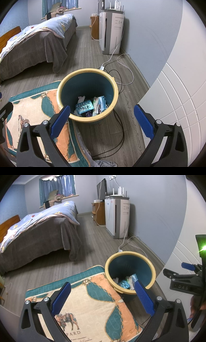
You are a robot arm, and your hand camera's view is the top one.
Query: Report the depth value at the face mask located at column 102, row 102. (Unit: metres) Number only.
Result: 0.437
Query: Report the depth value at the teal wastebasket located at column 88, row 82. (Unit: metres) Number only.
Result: 0.433
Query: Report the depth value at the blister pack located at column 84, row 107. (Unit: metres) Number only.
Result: 0.423
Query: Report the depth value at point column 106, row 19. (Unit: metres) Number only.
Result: 0.644
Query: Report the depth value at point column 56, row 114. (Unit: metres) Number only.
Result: 0.080
